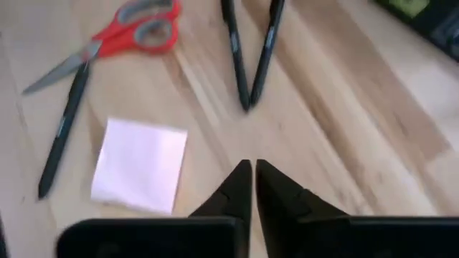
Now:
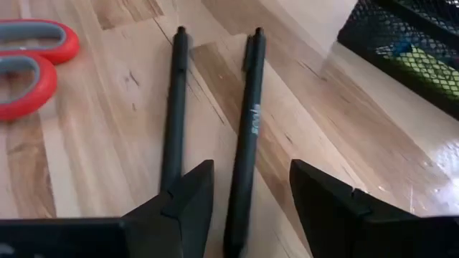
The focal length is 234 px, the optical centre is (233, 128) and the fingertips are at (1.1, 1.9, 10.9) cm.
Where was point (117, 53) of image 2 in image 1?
[200, 8]
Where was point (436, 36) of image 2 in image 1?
out of view
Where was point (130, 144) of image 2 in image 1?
[217, 58]
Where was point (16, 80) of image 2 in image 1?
[155, 32]
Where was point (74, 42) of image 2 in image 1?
[177, 5]
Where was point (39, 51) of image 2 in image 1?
[163, 14]
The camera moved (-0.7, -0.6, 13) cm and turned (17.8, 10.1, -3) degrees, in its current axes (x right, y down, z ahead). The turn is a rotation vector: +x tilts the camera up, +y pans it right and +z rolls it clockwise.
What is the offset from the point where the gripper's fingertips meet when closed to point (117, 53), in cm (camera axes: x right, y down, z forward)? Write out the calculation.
Match in image 1: (200, 8)
Lens distortion: small
Corrected for the turn = (200, 8) rotated by (-17.8, -10.1, 3) degrees = (166, 84)
Shift in x = 166 - 117 = 49 px
Pixels from centre = 166 - 233 = -67 px
Depth = (focal length × move right - pixels from centre × move ahead) / shift = (234 × (-0.7) - (-67) × 13) / 49 = (-163.8 - (-871)) / 49 = 707.2 / 49 = 14.4 cm
Right of the camera = (x - centre x) × depth / focal length = (117 - 233) × 14.4 / 234 = -7.1 cm
Down from the camera = (y - centre y) × depth / focal length = (53 - 128) × 14.4 / 234 = -4.6 cm
From the fingertips = (right, down, depth) - fingertips = (-7.1, -4.6, 14.4) - (1.1, 1.9, 10.9) = (-8.2, -6.5, 3.5) cm
Is that point where the fingertips would close? no
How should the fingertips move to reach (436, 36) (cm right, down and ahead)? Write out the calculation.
Match in image 1: out of view, so can't triangulate
Estimated depth ≈ 12.9 cm
Right of the camera ≈ 11.3 cm
Down from the camera ≈ -5.2 cm
From the fingertips = (right, down, depth) - fingertips = (11.3, -5.2, 12.9) - (1.1, 1.9, 10.9) = (10.2, -7.1, 2.0) cm
Is that point where the fingertips would close? no
